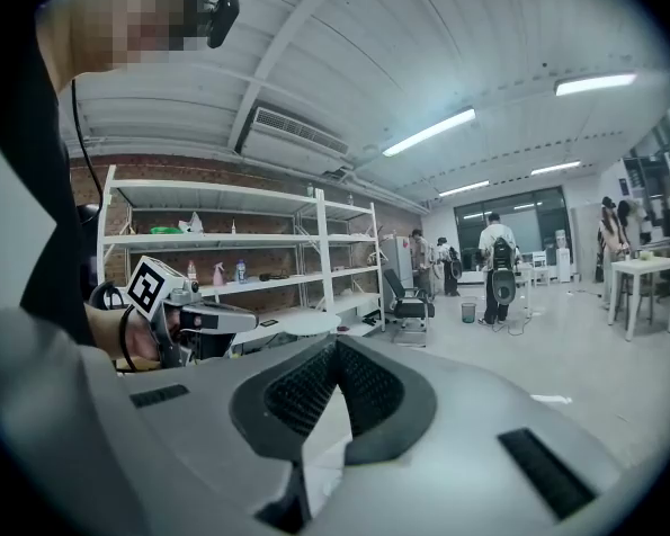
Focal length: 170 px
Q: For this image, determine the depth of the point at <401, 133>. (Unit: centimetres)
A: Approx. 192.8 centimetres.
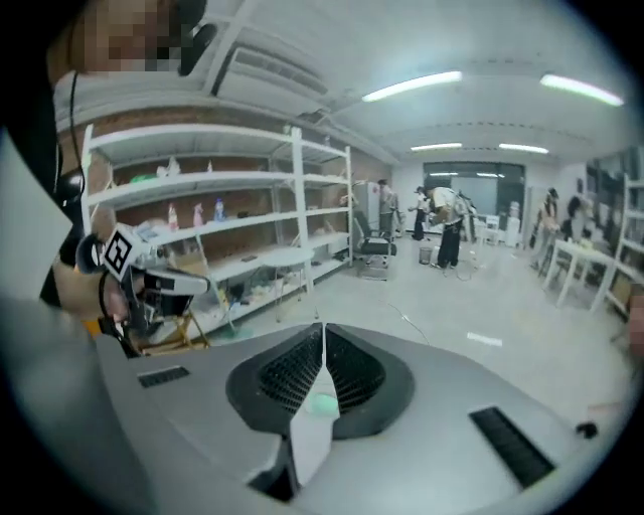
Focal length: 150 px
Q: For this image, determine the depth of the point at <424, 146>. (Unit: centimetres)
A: Approx. 290.2 centimetres.
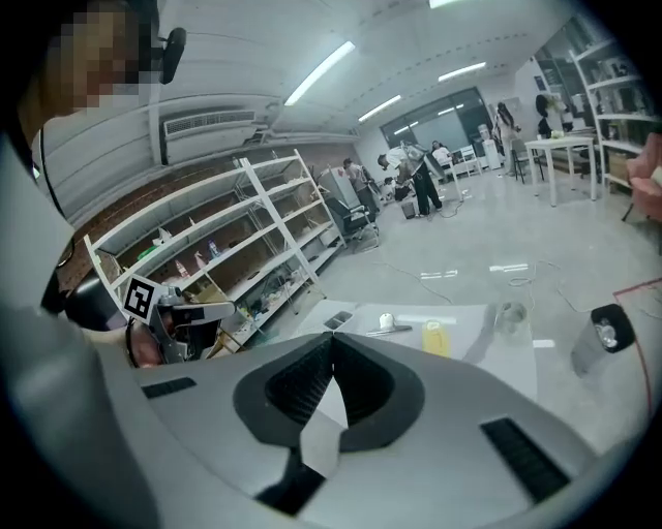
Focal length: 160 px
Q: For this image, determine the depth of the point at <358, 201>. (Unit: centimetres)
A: Approx. 356.1 centimetres.
